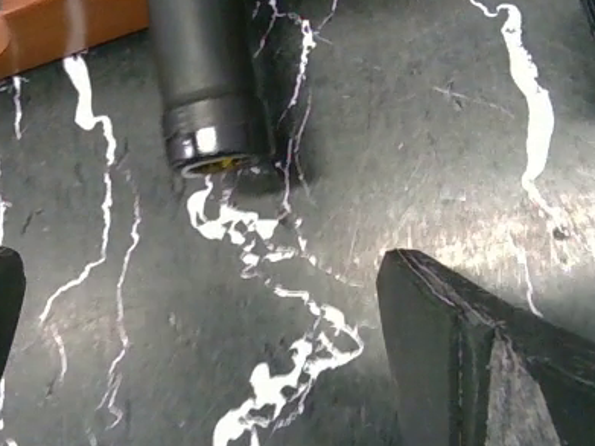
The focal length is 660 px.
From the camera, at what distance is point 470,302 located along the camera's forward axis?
0.363 ft

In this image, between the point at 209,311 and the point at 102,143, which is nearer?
the point at 209,311

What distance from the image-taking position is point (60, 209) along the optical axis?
227 millimetres

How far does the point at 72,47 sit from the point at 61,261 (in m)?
0.075

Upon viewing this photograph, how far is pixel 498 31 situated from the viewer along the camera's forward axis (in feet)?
0.597

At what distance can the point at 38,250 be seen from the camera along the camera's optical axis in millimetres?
228

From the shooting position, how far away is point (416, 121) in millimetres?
187

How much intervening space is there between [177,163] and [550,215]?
9.6 centimetres

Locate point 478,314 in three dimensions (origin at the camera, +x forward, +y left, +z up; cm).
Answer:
(10.5, -2.7, -1.4)

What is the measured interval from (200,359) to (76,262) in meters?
0.057

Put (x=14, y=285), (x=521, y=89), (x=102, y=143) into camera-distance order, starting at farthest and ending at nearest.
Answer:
1. (x=102, y=143)
2. (x=521, y=89)
3. (x=14, y=285)

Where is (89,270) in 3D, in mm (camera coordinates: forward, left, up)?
(220, 71, -16)

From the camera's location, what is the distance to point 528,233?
17.4 centimetres

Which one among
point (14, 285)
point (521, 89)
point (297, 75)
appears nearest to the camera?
point (14, 285)

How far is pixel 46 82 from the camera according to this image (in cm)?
23.6

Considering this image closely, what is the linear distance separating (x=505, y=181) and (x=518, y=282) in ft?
0.085

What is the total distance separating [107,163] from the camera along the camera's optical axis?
8.74 inches

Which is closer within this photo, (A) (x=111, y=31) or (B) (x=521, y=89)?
(B) (x=521, y=89)

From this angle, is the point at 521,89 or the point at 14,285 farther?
the point at 521,89

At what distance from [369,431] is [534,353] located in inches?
4.03

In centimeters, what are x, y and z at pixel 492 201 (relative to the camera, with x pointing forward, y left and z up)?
(17.8, -5.0, 0.6)

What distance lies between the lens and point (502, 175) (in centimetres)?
17.8

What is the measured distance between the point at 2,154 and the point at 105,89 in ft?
0.167
